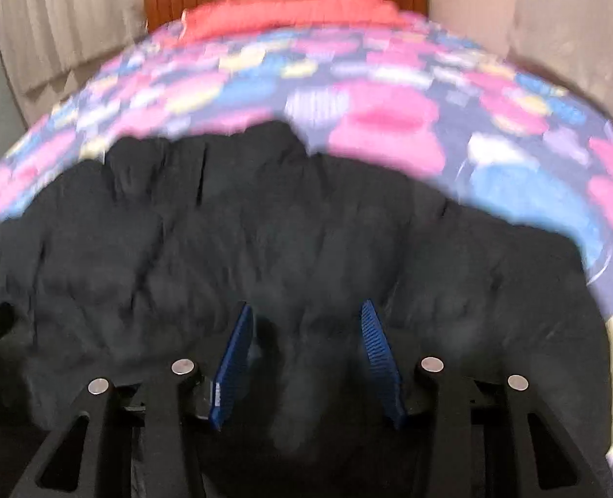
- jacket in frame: true
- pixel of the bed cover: (524, 162)
